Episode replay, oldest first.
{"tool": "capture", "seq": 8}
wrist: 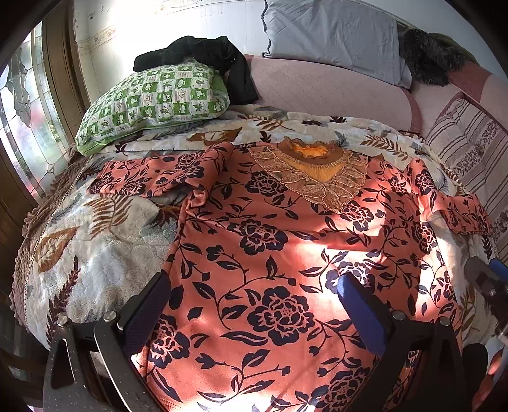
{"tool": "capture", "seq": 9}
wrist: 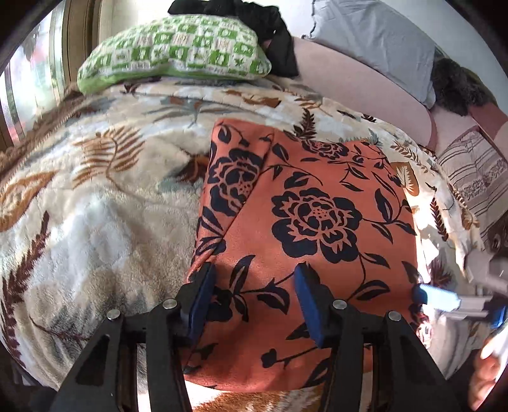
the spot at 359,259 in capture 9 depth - 0.13 m
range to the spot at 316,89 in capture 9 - 0.46 m
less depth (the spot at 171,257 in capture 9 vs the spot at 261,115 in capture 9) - the spot at 171,257 in capture 9
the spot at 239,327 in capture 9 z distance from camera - 0.10 m
